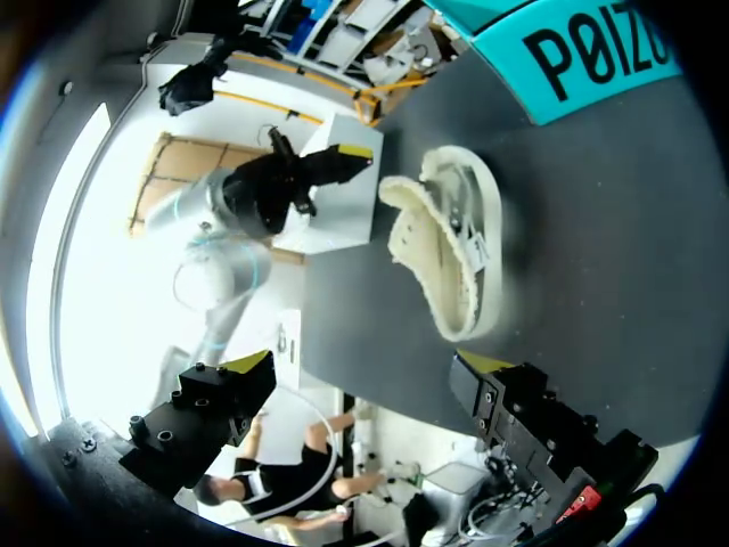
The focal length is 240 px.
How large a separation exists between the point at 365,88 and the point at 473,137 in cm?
233.9

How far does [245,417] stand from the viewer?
0.07m

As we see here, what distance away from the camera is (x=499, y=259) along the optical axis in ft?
0.83

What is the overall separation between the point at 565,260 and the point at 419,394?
275 millimetres

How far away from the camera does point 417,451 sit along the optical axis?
1097 millimetres

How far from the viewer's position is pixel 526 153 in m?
0.23

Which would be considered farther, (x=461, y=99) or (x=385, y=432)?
(x=385, y=432)

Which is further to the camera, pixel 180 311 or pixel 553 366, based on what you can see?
pixel 180 311

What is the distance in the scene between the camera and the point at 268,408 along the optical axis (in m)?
1.43

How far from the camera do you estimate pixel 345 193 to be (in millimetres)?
487

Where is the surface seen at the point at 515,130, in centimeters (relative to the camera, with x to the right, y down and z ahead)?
(20.8, -19.3, 24.3)

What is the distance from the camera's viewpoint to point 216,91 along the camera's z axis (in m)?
1.02

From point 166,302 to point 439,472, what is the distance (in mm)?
1750

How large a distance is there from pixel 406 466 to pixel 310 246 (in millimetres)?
1426

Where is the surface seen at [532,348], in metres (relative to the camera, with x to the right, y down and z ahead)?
(0.181, 0.083, 0.204)

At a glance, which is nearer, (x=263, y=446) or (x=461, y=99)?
(x=461, y=99)

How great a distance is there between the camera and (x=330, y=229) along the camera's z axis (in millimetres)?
470

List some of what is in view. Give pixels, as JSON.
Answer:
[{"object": "shoe", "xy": [450, 244]}]
